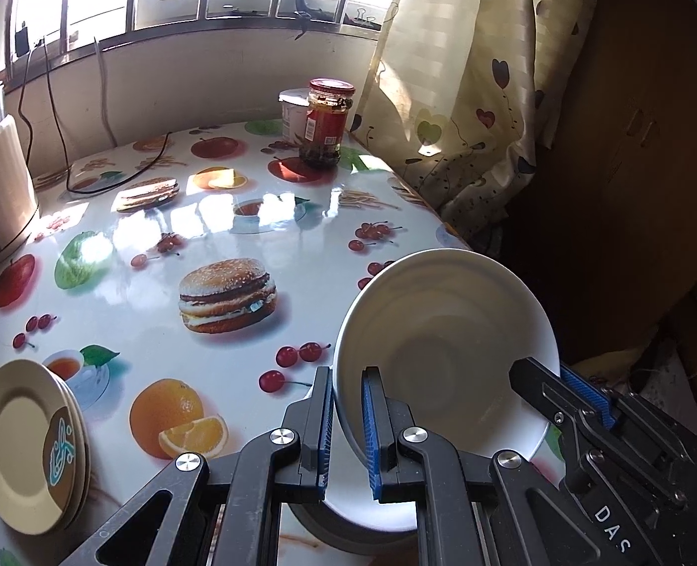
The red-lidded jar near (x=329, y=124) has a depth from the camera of 15.4 inches.
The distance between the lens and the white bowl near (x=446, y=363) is 6.3 inches.
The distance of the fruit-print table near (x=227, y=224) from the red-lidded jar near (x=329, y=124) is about 7.9 inches.
